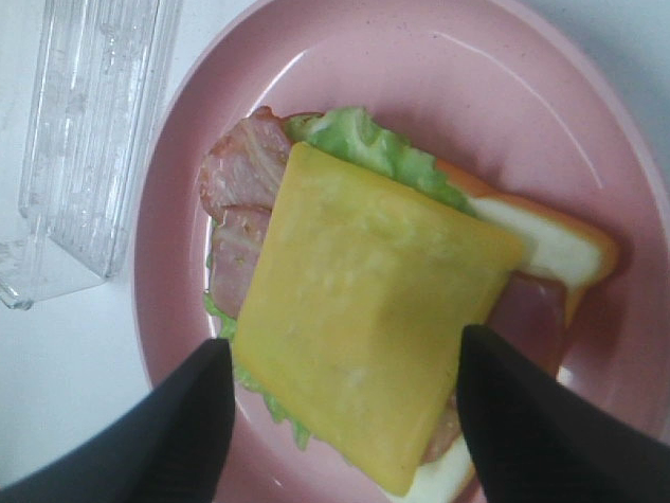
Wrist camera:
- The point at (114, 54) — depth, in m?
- About 0.284 metres from the camera.
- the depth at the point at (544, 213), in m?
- Estimated at 0.145 metres.
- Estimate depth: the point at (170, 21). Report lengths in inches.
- Its depth is about 10.2 inches.
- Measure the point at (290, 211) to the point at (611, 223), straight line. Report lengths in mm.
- Around 95 millimetres.
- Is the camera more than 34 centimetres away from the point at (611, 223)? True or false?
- False
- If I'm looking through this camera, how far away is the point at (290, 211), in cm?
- About 17.7 centimetres from the camera.
